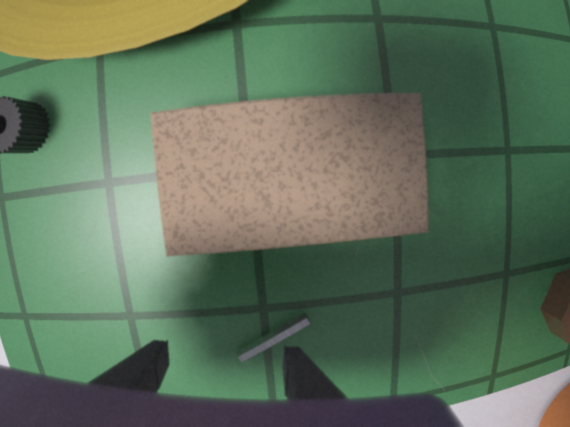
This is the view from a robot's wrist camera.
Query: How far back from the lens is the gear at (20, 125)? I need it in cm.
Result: ~10.7 cm
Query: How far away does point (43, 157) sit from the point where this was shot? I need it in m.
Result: ~0.129 m
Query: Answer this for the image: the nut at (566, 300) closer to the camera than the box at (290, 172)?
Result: no
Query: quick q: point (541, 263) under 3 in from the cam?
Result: no
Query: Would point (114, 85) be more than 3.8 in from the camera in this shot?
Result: yes
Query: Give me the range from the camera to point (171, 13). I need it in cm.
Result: ~10.7 cm
